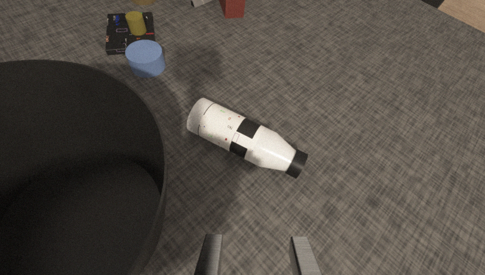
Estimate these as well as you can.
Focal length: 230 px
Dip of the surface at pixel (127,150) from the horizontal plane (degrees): 77
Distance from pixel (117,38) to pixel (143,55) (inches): 3.0
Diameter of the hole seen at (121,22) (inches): 0.5
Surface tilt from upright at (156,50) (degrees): 90
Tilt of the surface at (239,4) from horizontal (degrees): 90
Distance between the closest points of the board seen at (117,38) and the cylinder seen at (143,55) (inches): 0.2
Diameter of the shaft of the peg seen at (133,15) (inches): 0.9
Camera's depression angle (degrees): 59
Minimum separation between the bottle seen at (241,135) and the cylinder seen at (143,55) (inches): 3.8
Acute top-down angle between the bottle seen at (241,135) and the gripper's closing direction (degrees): 26
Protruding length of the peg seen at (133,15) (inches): 1.0
